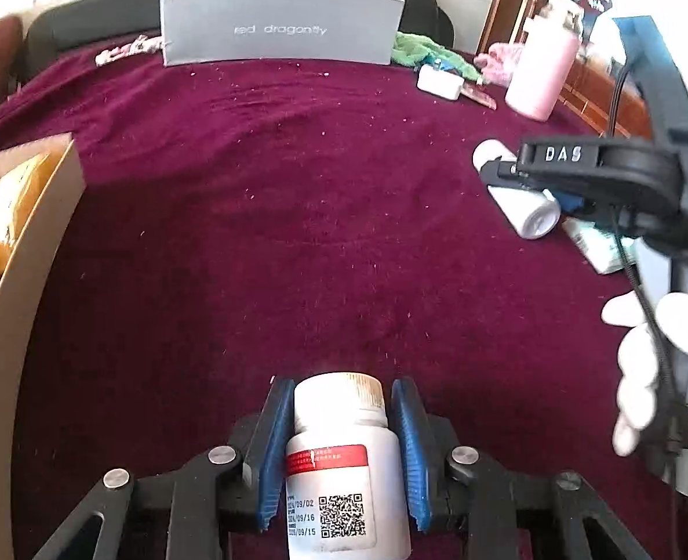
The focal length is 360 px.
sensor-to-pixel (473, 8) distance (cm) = 129
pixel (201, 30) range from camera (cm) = 31
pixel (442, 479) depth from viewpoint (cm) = 7
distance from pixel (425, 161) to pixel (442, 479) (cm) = 23
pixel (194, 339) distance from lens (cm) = 13
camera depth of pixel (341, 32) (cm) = 35
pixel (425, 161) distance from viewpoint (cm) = 25
